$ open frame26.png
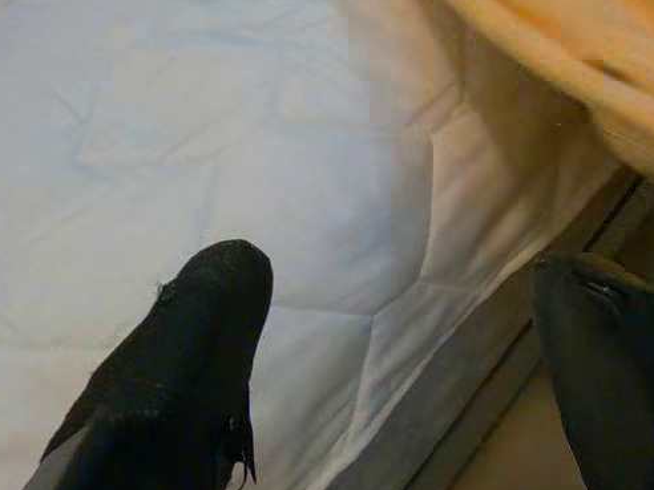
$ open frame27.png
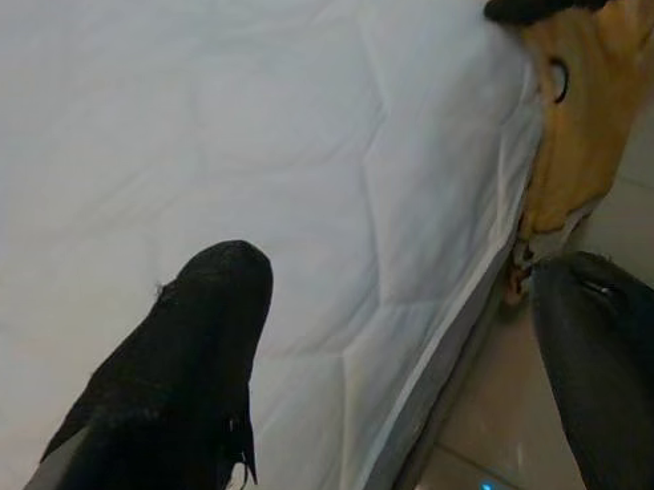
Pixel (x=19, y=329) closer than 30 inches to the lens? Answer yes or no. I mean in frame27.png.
yes
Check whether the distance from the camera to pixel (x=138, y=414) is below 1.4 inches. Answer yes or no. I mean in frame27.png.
no
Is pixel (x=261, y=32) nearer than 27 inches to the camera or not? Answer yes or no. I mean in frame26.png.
yes
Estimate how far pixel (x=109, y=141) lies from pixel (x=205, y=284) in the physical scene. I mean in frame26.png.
around 10.6 inches
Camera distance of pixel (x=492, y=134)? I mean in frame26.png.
around 11.8 inches
